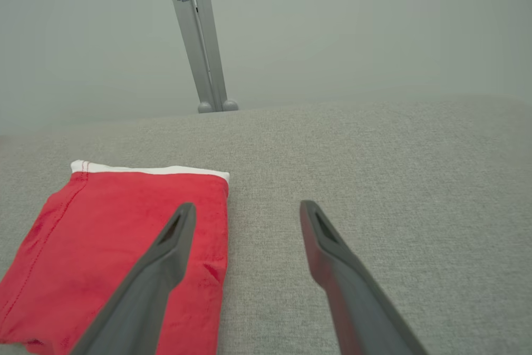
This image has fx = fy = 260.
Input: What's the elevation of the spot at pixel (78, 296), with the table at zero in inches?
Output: 1.6
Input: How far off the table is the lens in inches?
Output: 7.7
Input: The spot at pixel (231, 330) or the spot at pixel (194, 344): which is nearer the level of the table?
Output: spot at pixel (231, 330)
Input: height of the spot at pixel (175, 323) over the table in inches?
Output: 1.3
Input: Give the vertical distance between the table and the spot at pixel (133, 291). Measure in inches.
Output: 5.2
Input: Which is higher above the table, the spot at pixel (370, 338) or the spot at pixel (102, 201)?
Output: spot at pixel (370, 338)
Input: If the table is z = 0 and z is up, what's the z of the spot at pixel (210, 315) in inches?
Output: 0.9
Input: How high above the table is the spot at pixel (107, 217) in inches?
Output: 1.7
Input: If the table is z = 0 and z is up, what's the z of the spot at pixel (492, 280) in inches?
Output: 0.0
